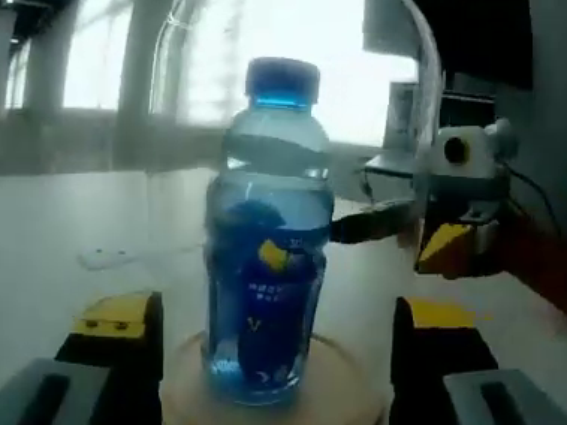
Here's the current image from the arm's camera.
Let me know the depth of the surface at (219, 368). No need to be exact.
177 millimetres
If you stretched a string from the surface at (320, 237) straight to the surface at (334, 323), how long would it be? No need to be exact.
202 millimetres
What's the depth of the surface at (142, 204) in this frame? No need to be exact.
676 millimetres
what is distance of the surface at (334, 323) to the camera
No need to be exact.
324 millimetres
